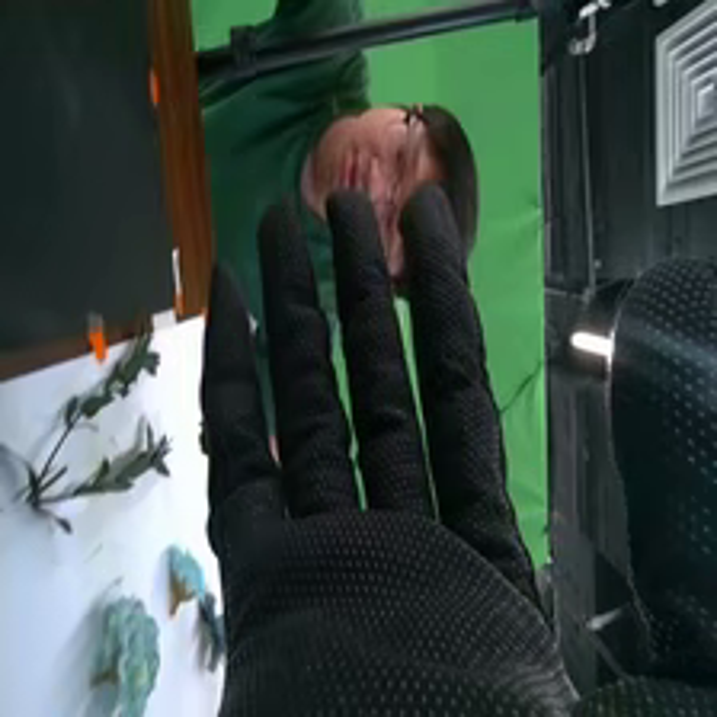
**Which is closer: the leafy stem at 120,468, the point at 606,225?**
The leafy stem at 120,468

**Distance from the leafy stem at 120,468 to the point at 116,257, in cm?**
8.6 centimeters

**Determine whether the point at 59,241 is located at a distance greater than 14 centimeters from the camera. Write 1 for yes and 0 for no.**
1

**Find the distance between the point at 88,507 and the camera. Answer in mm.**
212 millimeters

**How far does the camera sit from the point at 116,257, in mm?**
260 millimeters

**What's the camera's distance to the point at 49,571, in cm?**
18.2 centimeters

